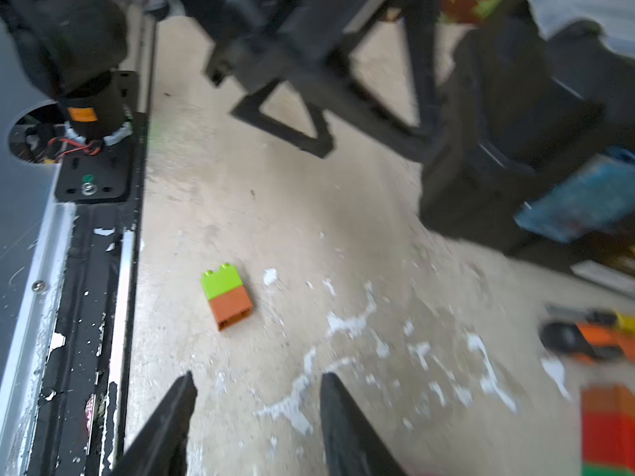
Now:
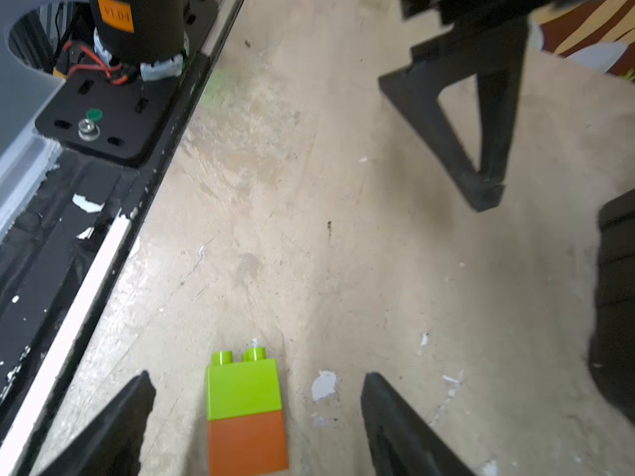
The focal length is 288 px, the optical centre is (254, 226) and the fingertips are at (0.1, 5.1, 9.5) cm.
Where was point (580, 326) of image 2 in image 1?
[412, 197]
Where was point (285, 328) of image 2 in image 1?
[241, 256]
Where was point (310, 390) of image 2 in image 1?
[262, 280]
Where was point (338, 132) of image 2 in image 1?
[244, 133]
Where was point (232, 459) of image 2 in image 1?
[226, 313]
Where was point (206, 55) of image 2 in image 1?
[142, 113]
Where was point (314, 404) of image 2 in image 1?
[266, 286]
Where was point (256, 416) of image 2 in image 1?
[232, 290]
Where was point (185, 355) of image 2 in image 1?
[190, 288]
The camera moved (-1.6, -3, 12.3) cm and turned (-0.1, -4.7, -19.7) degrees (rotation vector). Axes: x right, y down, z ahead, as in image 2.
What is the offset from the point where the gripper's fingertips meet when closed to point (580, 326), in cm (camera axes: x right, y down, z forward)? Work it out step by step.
Match in image 1: (412, 197)
Lens distortion: small
Without the rotation = (412, 197) rotated by (0.1, 4.7, 19.7) degrees = (445, 257)
Parallax in x = 445 − 580 = -135 px
Pixels from centre = 445 − 254 = 191 px
Depth = (focal length × move right − pixels from centre × move ahead) / parallax = (288 × (-1.6) − 191 × 12.3) / (-135) = (-460.8 − 2349.3) / (-135) = -2810.1 / (-135) = 20.8 cm
Right of the camera ≈ 23.6 cm
Down from the camera ≈ 6.7 cm
From the fingertips = (right, down, depth) − fingertips = (23.6, 6.7, 20.8) − (0.1, 5.1, 9.5) = (23.5, 1.6, 11.3) cm
Between the fingers? no
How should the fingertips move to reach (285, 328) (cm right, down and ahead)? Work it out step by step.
Match in image 1: (241, 256)
Lens distortion: small
Without the rotation = (241, 256) rotated by (0.1, 4.7, 19.7) degrees = (255, 253)
Parallax in y = 253 − 328 = -75 px
Pixels from centre = 253 − 226 = 27 px
Depth = (focal length × move down − pixels from centre × move ahead) / parallax = (288 × (-3) − 27 × 12.3) / (-75) = (-864 − 332.1) / (-75) = -1196.1 / (-75) = 15.9 cm
Right of the camera ≈ 1.7 cm
Down from the camera ≈ 5.3 cm
From the fingertips = (right, down, depth) − fingertips = (1.7, 5.3, 15.9) − (0.1, 5.1, 9.5) = (1.6, 0.2, 6.4) cm
Between the fingers? no
